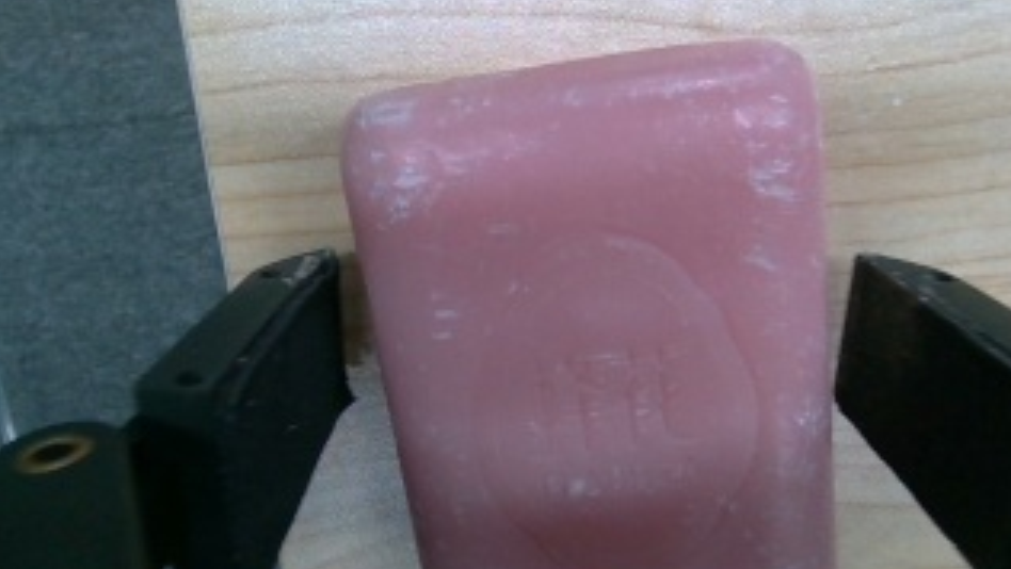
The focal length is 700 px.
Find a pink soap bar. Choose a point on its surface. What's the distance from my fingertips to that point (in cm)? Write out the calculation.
Where the fingertips would meet: at (583, 297), depth ≈ 11.2 cm
Pink soap bar: at (583, 196), depth ≈ 7.3 cm
Forward = object depth - fingertip depth = 7.3 - 11.2 = -3.9 cm
Right of the fingertips ≈ -0.3 cm
Down from the fingertips ≈ -1.1 cm
Straight-line distance = √(forward² + right² + down²) = √((-3.9)² + (-0.3)² + (-1.1)²) = 4.1 cm
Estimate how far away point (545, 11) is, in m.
0.095
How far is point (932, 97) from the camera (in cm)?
9.8
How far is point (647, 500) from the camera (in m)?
0.081
